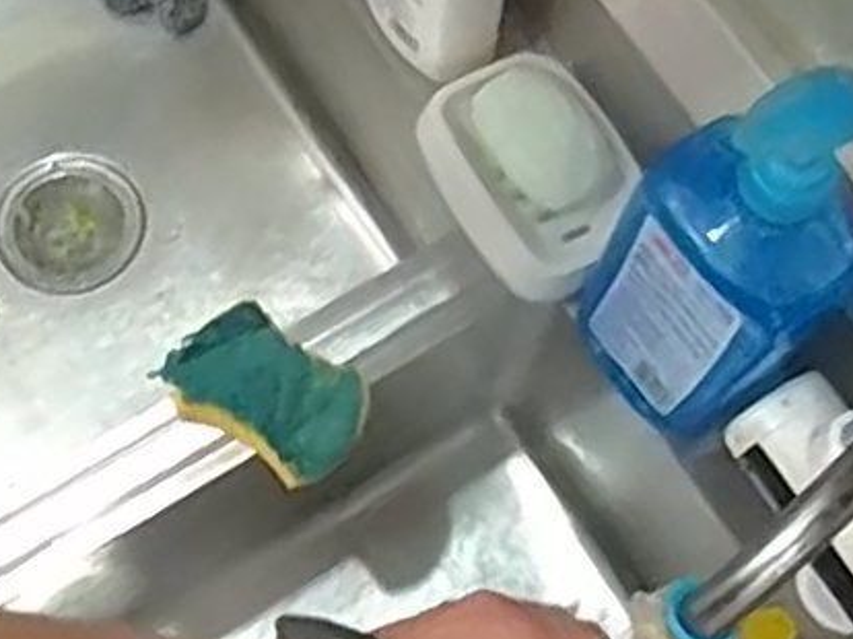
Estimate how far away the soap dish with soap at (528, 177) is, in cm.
69.6
